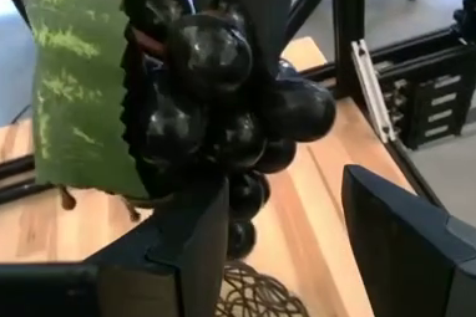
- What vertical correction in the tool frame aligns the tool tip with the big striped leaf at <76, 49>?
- 3.9 centimeters up
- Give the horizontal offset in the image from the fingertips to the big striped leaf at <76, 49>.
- 4.7 centimeters left
